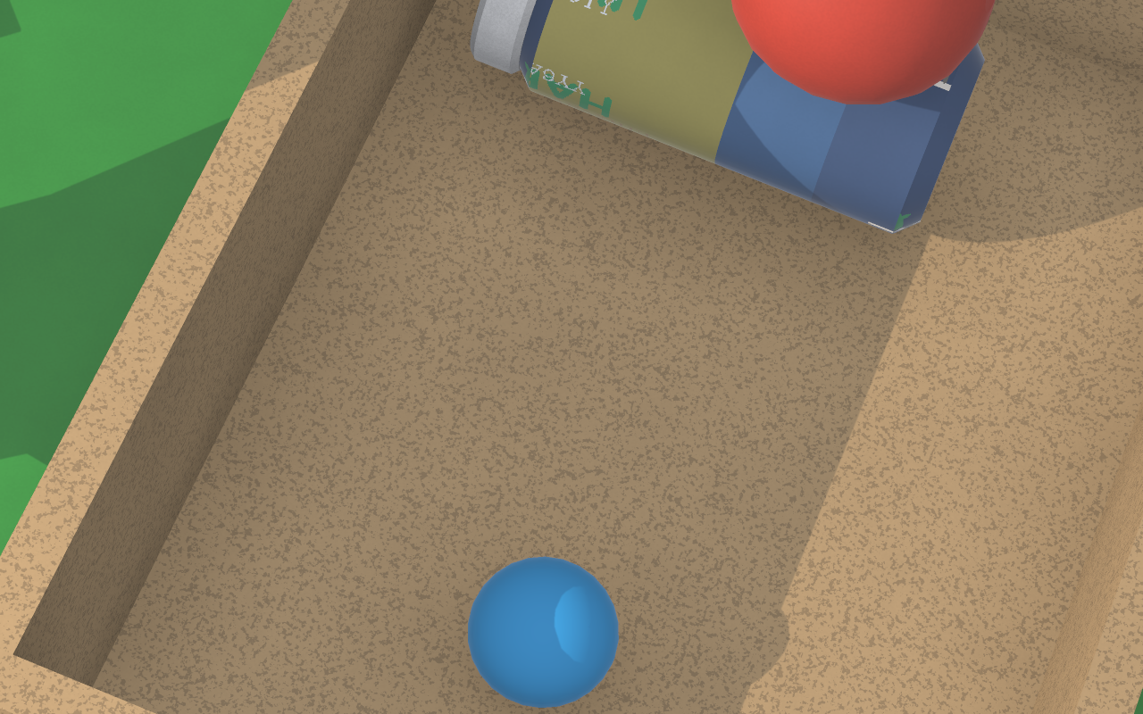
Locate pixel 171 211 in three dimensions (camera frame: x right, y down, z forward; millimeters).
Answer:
(-113, -41, 1072)

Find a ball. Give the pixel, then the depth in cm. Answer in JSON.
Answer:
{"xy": [543, 632], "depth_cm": 97.8}

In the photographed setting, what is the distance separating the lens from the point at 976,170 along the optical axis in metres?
1.108

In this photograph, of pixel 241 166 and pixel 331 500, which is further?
pixel 331 500

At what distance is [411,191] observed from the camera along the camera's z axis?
1081 millimetres

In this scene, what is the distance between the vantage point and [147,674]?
1000 millimetres

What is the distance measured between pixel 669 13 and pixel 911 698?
0.200 m

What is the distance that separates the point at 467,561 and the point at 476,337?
7.0cm

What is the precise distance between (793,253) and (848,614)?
0.375ft

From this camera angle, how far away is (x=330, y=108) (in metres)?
1.006

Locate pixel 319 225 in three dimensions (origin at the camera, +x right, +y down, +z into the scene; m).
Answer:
(-0.071, -0.037, 1.064)

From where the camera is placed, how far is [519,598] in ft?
3.221

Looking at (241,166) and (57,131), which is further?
(57,131)

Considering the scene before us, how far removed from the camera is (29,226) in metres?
1.064

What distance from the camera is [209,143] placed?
1084mm

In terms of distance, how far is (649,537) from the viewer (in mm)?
1037

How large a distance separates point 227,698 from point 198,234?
0.138m

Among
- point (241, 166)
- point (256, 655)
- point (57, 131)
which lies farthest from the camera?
point (57, 131)
